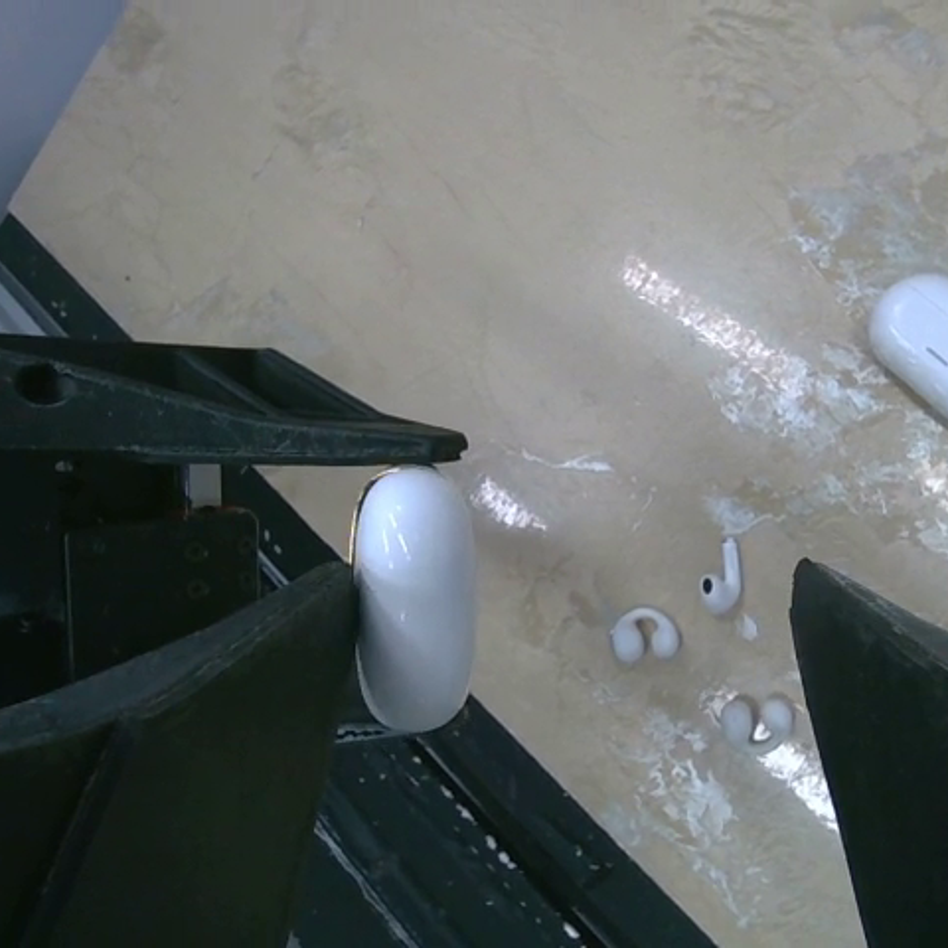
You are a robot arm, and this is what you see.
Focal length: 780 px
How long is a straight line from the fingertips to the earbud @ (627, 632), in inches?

Roughly 7.3 inches

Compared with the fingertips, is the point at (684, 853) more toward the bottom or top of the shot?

Bottom

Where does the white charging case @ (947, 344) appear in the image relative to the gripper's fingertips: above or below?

Above

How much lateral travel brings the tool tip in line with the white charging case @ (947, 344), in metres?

Right: 0.135 metres

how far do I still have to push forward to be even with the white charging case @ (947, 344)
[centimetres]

Roughly 13.9 centimetres

